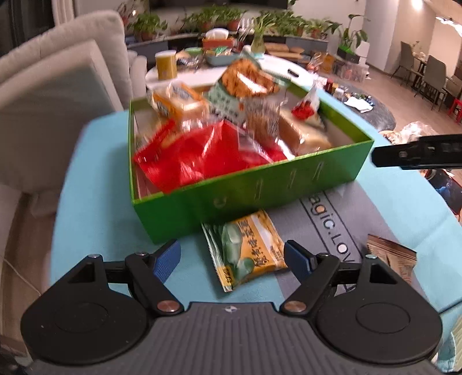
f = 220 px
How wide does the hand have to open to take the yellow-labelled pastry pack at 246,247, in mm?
I'd estimate 67 millimeters.
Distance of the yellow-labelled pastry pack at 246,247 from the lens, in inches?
Close to 7.4 inches.
